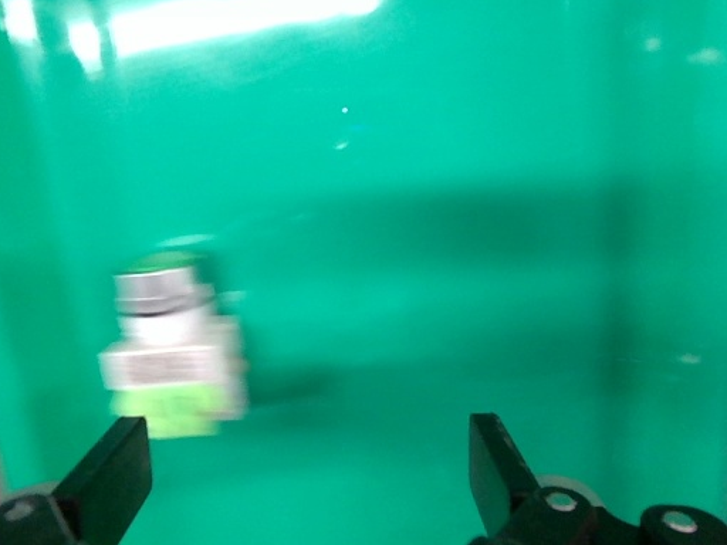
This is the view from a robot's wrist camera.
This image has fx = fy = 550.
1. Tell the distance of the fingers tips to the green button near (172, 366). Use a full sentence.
From the fingertips, the distance to the green button near (172, 366) comes to 61 mm.
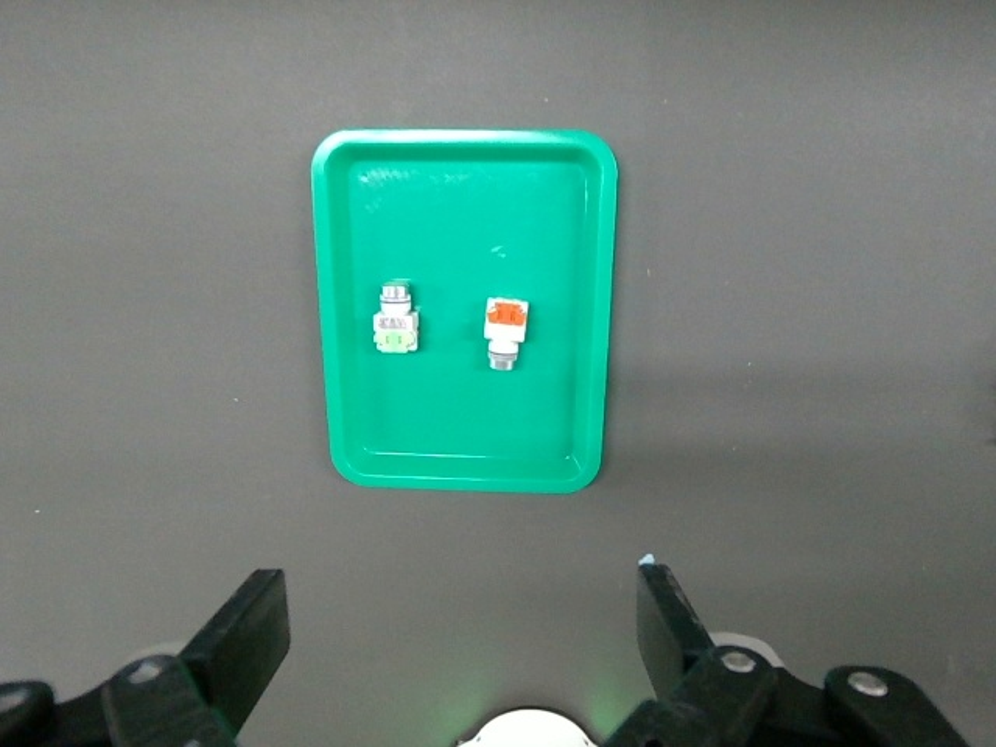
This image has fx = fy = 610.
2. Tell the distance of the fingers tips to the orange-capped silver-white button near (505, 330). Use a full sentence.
From the fingertips, the distance to the orange-capped silver-white button near (505, 330) comes to 413 mm.
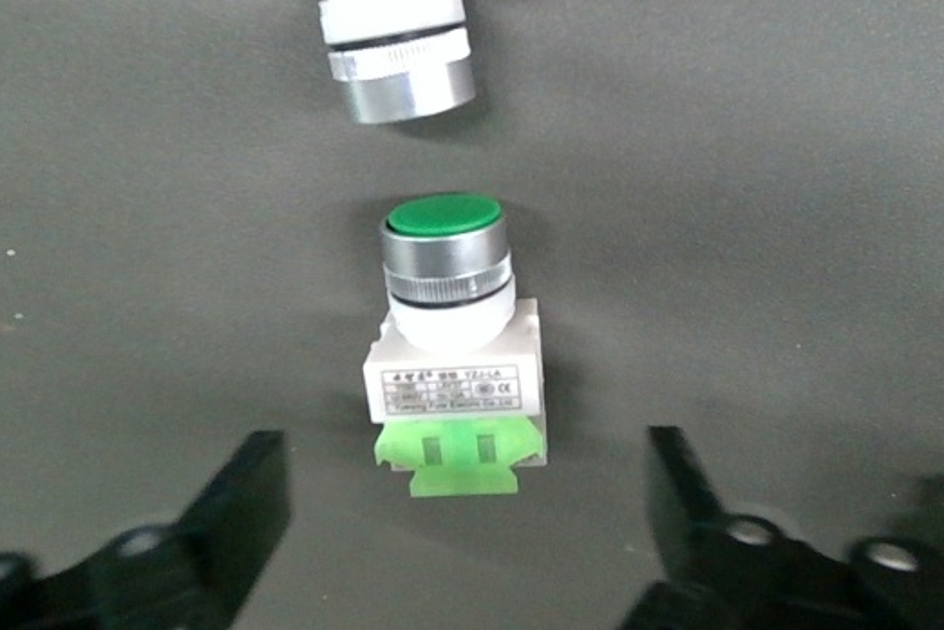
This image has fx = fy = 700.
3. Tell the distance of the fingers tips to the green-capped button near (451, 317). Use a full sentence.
From the fingertips, the distance to the green-capped button near (451, 317) comes to 42 mm.
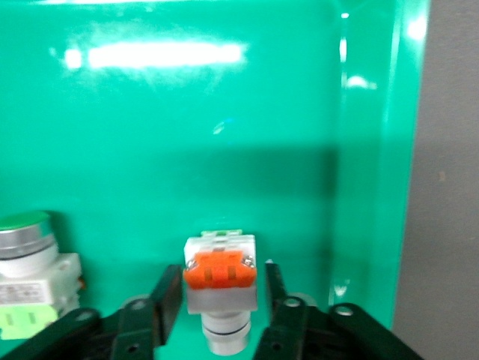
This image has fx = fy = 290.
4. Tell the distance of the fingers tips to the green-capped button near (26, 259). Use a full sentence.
From the fingertips, the distance to the green-capped button near (26, 259) comes to 105 mm.
